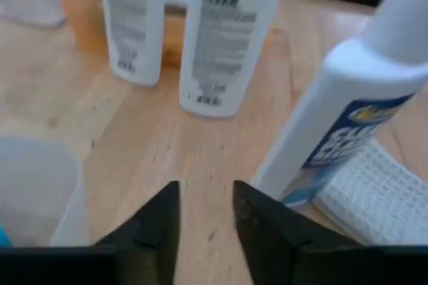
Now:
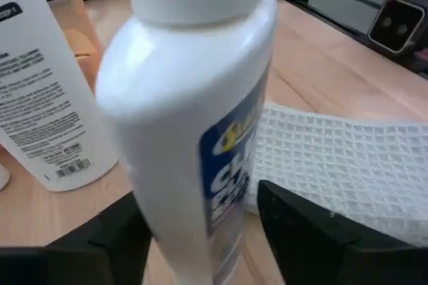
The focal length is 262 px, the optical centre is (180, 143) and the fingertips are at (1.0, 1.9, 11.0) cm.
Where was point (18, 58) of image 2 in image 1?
[243, 13]
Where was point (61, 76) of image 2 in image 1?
[252, 39]
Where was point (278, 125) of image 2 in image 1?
[372, 161]
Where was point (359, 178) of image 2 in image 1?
[414, 230]
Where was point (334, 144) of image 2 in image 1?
[409, 199]
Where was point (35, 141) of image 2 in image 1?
[205, 69]
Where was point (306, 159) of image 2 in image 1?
[379, 195]
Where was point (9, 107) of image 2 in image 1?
[211, 40]
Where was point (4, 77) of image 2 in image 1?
[225, 20]
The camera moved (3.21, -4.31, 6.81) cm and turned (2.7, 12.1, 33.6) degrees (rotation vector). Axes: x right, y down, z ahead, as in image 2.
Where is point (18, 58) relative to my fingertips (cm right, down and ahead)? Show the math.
In image 1: (243, 13)
Lens distortion: small
Corrected for the turn = (243, 13) rotated by (-2.7, -12.1, -33.6) degrees = (112, 30)
Shift in x = 112 − 18 = 94 px
Pixels from centre = 112 − 180 = -68 px
Depth = (focal length × move right − pixels from centre × move ahead) / shift = (262 × 3.21 − (-68) × 6.81) / 94 = (841.02 − (-463.08)) / 94 = 1304.1 / 94 = 13.9 cm
Right of the camera = (x − centre x) × depth / focal length = (18 − 180) × 13.9 / 262 = -8.6 cm
Down from the camera = (y − centre y) × depth / focal length = (58 − 143) × 13.9 / 262 = -4.5 cm
Offset = (right, down, depth) − fingertips = (-8.6, -4.5, 13.9) − (1.0, 1.9, 11.0) = (-9.6, -6.4, 2.9) cm
Between the fingers? no
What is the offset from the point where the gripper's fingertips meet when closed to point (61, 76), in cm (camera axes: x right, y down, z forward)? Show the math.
In image 1: (252, 39)
Lens distortion: small
Corrected for the turn = (252, 39) rotated by (-2.7, -12.1, -33.6) degrees = (134, 47)
Shift in x = 134 − 61 = 73 px
Pixels from centre = 134 − 180 = -46 px
Depth = (focal length × move right − pixels from centre × move ahead) / shift = (262 × 3.21 − (-46) × 6.81) / 73 = (841.02 − (-313.26)) / 73 = 1154.28 / 73 = 15.8 cm
Right of the camera = (x − centre x) × depth / focal length = (61 − 180) × 15.8 / 262 = -7.2 cm
Down from the camera = (y − centre y) × depth / focal length = (76 − 143) × 15.8 / 262 = -4.0 cm
Offset = (right, down, depth) − fingertips = (-7.2, -4.0, 15.8) − (1.0, 1.9, 11.0) = (-8.2, -5.9, 4.8) cm
Between the fingers? no
